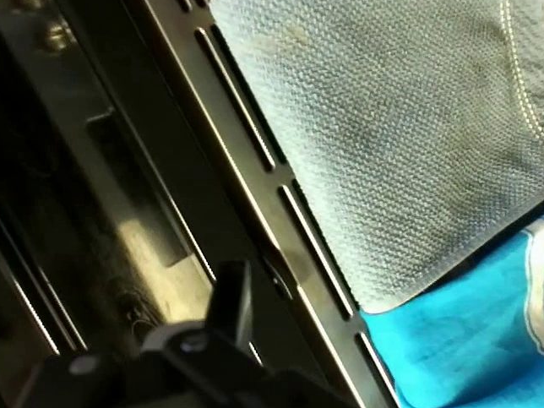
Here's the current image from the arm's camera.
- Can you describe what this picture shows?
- A tilted close-up shows a grey woven cloth and a bright blue cloth beside a dark slotted metal edge, with a dark glossy panel on the left and part of a black gripper at the bottom.
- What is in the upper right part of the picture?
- It is a grey, coarsely woven piece of fabric with stitching.
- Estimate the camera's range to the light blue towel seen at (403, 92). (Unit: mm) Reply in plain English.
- Depth: 402 mm.
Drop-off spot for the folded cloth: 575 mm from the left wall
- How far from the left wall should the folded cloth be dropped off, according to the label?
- It should be dropped off 575 mm from the left wall.
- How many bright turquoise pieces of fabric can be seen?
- Just one.
